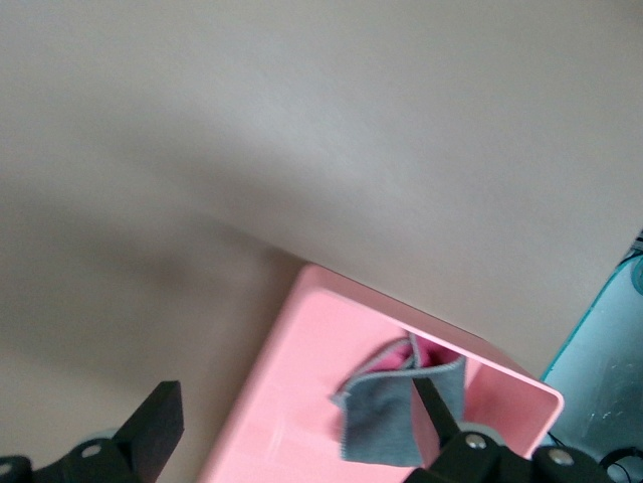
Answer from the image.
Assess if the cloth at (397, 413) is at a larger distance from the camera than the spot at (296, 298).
yes
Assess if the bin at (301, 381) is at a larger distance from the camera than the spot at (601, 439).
no
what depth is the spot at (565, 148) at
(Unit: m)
0.380 m
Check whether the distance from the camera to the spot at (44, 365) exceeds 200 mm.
yes
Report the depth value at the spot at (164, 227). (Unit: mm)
360 mm
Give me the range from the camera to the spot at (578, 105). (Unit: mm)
371 mm
